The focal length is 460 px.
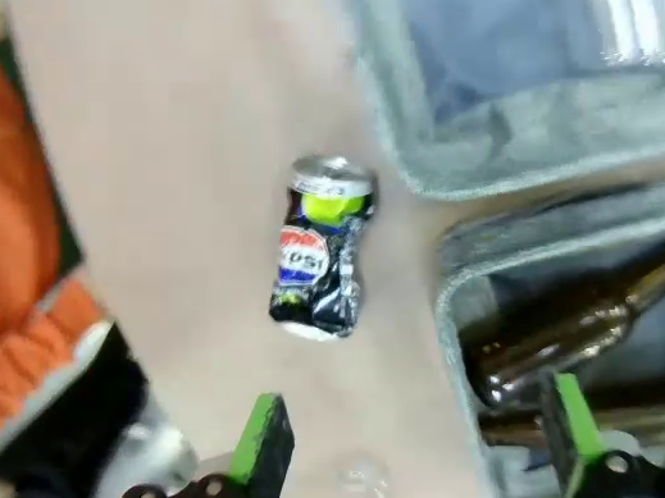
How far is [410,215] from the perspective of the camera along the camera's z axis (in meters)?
0.327

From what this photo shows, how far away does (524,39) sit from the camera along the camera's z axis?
0.849 feet

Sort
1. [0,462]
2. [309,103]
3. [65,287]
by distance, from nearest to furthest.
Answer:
[309,103], [65,287], [0,462]

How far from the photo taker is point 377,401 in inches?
15.54

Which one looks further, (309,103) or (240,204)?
(240,204)

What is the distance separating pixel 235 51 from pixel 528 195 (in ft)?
0.759

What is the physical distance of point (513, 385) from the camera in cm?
28.0

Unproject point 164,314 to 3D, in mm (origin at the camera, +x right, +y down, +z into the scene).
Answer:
(-160, 61, 420)

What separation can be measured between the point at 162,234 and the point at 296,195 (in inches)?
6.35

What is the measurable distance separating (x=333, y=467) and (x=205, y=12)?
1.429ft

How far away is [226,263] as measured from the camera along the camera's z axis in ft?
1.248

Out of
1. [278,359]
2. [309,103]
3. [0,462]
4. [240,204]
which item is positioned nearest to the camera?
[309,103]

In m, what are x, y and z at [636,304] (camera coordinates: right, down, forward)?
(0.199, 0.034, 0.257)

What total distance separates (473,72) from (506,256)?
0.405 feet

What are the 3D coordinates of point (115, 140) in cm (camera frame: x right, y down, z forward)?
(-18.6, -9.6, 36.5)

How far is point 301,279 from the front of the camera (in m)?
0.323

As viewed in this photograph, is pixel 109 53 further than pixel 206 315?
No

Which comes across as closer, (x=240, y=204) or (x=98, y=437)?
(x=240, y=204)

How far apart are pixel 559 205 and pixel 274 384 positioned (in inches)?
11.40

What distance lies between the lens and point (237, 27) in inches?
12.12

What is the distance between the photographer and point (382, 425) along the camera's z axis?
40.5cm

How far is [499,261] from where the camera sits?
0.235m

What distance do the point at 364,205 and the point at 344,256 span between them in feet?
0.136
